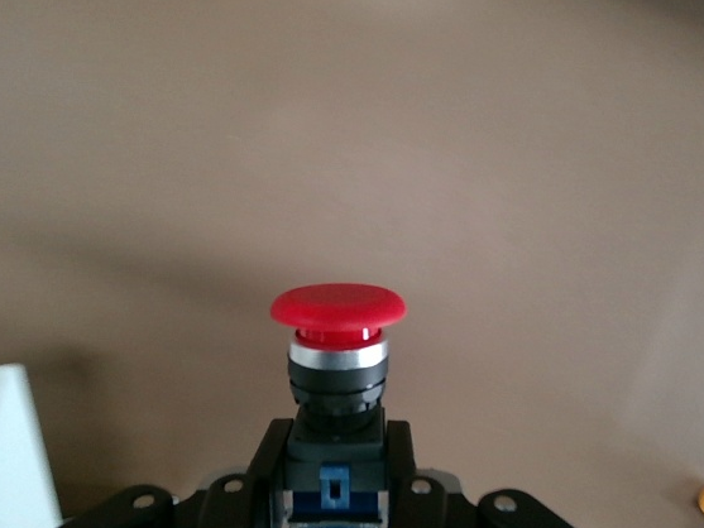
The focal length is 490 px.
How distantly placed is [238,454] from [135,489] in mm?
366

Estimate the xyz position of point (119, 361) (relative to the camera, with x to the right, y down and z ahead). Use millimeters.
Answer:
(-209, 88, 447)

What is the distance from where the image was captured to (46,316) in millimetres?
443

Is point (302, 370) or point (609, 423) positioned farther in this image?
point (609, 423)

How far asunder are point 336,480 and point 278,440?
23 mm

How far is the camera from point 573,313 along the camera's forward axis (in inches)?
17.79

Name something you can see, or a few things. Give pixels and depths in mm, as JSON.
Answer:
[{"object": "button", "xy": [335, 344], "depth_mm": 134}]

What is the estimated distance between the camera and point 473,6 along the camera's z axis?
0.431 m

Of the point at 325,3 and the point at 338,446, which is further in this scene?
the point at 325,3

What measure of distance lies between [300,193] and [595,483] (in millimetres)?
400

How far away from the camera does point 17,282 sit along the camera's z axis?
0.440m

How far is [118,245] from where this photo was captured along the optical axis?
440 millimetres

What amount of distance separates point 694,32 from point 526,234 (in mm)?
242

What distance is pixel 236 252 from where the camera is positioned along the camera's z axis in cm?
44.2

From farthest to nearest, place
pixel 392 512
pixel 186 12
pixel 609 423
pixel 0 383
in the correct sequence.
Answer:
pixel 609 423 > pixel 186 12 > pixel 0 383 > pixel 392 512

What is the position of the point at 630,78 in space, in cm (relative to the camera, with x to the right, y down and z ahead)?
(25.6, -17.1, 43.8)

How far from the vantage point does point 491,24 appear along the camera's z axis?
433 millimetres

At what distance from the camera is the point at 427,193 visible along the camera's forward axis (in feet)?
1.450
